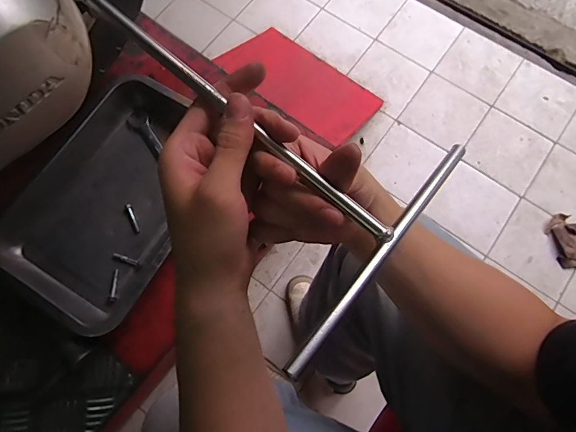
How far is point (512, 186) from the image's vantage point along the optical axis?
1.083 meters

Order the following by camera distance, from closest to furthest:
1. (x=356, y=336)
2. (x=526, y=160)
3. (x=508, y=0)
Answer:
(x=356, y=336), (x=526, y=160), (x=508, y=0)

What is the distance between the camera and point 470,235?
1053 mm

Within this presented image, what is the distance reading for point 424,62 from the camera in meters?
1.230

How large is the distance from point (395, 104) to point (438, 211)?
0.348 m

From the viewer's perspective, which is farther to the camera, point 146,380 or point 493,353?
point 146,380

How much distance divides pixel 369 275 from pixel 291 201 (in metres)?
0.069

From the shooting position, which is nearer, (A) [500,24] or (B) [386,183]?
(B) [386,183]

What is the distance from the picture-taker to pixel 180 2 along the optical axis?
1.271 m

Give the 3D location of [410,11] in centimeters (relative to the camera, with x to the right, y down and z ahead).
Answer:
(39.2, -65.5, 125.9)

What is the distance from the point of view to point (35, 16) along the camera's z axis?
0.847ft

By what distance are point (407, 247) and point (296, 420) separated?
26.1cm

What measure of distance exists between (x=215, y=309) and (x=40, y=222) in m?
0.374

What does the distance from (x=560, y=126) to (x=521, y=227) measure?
330 millimetres

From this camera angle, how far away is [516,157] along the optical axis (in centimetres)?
108.2

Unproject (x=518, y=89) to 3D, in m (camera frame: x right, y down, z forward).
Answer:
(0.672, -0.369, 1.149)

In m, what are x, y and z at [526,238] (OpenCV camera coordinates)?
(0.637, 0.059, 1.053)

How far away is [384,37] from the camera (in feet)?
4.053

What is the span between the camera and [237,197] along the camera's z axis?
23.7 centimetres

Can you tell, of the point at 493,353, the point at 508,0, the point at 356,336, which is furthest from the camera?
the point at 508,0

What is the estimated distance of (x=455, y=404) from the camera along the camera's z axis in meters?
0.435

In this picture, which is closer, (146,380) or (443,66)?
(146,380)

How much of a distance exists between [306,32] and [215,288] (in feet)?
3.855
